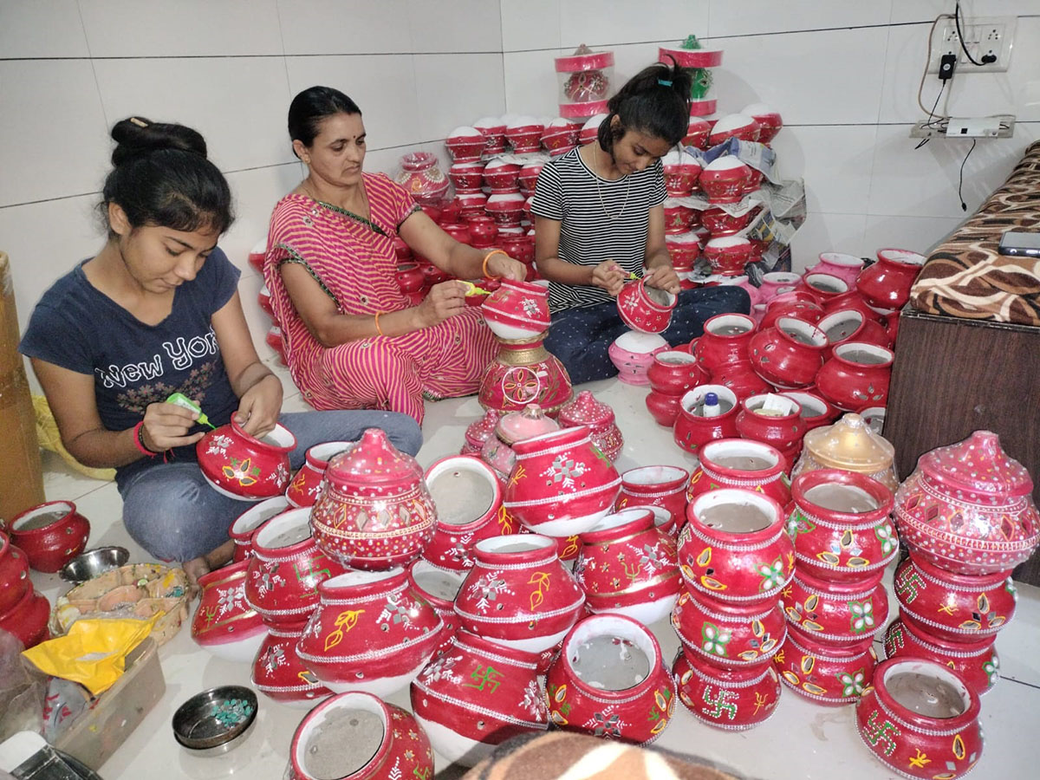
Query: So which is larger, the steel bowl at (215,719) or else the white switch plate at (974,42)?
Result: the white switch plate
Query: What would a ruler say the pot lid at (978,466) is, lengthwise, in cm?
Result: 13 centimeters
Query: Looking at the picture, what's the actual width of the decorated red clay pot at (369,633), in cm?
Result: 16 centimeters
